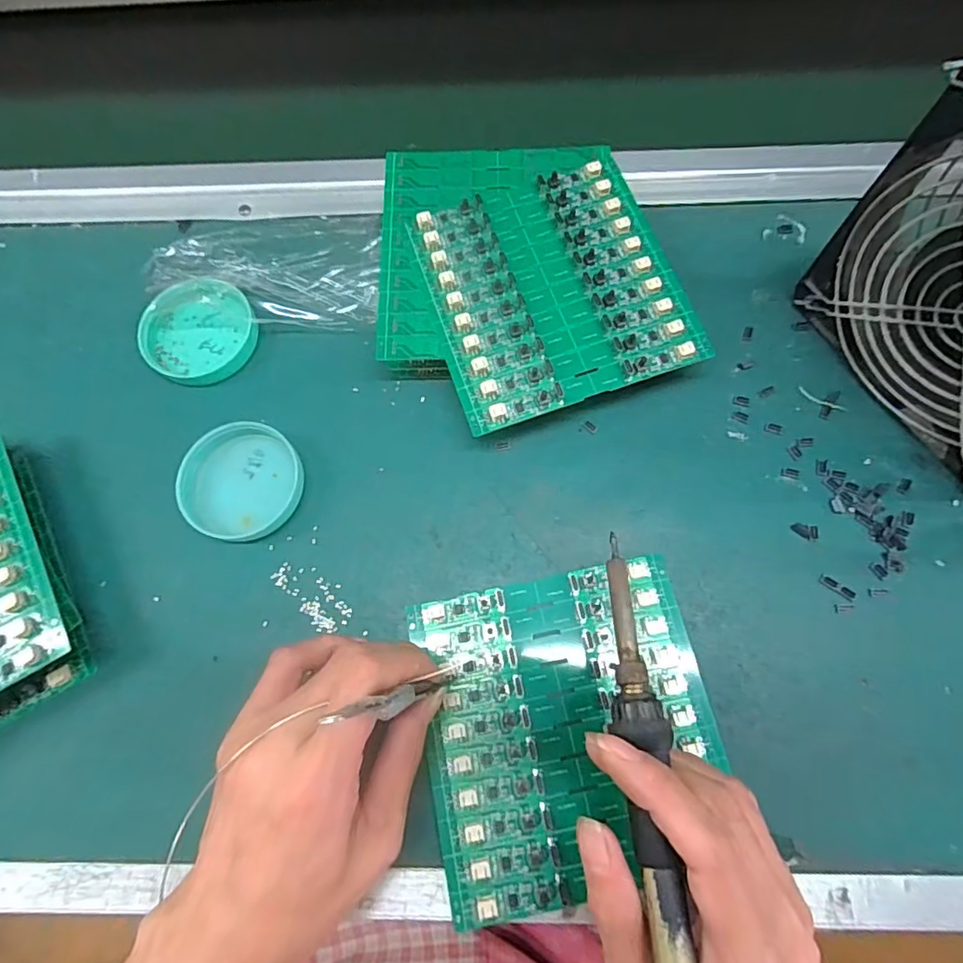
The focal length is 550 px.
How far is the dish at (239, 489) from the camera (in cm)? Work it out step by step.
Opposite edges: (174, 485), (305, 485)
True span ≈ 7.2 cm
Span in pixels = 305 − 174 = 131 px
Depth = focal length × true span / span in pixels = 550 × 7.2 / 131 = 30.2 cm
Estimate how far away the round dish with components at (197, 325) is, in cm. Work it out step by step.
Opposite edges: (136, 332), (259, 332)
True span ≈ 7.4 cm
Span in pixels = 259 − 136 = 123 px
Depth = focal length × true span / span in pixels = 550 × 7.4 / 123 = 33.1 cm
